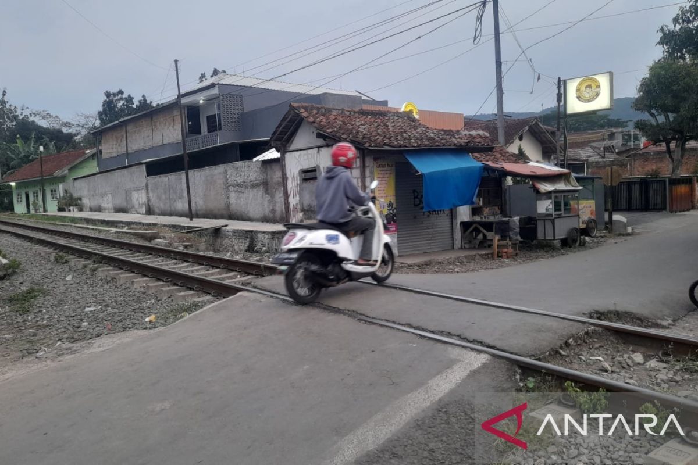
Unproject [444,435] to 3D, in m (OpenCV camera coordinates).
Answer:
(0.65, 1.38, 3.51)

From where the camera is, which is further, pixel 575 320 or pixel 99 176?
pixel 99 176

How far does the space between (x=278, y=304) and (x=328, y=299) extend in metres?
0.69

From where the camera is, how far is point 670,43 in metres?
25.1

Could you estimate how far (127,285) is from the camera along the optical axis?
10312 millimetres

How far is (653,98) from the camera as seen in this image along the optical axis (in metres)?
26.3

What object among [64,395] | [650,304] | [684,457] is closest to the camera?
[684,457]

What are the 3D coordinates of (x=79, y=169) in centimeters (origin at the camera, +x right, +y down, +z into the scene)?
(-2194, -515, 4219)

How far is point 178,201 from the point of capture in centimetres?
2469

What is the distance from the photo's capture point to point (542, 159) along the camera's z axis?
31.5 m

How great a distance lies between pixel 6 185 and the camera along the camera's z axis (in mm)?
48719

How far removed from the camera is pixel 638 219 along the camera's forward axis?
2506 centimetres

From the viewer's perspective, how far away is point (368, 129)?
533 inches

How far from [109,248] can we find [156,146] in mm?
19806

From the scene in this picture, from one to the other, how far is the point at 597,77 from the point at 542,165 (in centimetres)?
1222

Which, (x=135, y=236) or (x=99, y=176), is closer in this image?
(x=135, y=236)

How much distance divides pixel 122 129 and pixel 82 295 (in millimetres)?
31137

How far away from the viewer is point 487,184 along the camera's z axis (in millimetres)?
15945

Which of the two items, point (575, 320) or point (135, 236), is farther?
point (135, 236)

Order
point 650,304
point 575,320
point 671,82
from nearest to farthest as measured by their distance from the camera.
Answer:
point 575,320 → point 650,304 → point 671,82

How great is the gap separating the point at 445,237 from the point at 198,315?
355 inches

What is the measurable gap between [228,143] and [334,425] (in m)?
24.2

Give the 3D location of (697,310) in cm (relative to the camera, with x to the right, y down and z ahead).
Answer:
(498, 112, 739)
